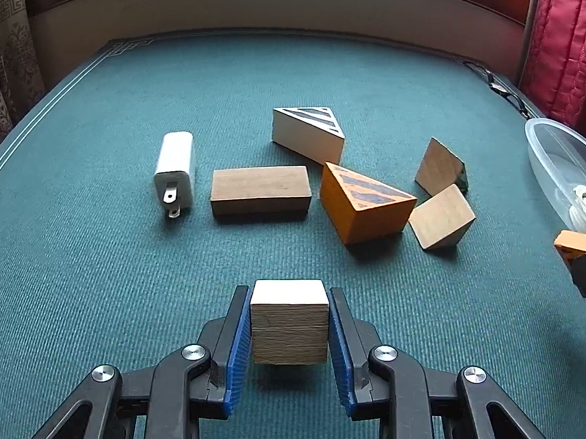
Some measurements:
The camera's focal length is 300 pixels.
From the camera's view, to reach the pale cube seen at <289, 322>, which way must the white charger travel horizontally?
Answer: right
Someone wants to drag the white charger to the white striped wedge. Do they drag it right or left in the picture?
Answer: right
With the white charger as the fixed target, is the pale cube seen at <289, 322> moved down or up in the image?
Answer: up
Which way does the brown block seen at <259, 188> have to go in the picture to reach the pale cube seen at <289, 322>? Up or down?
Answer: down
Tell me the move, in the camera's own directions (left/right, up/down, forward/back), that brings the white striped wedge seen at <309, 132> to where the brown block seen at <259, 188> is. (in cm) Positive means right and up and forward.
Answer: -3.2, -4.3, -2.7
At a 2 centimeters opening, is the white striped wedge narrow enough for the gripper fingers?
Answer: no
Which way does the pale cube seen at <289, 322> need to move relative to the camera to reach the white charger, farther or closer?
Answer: farther
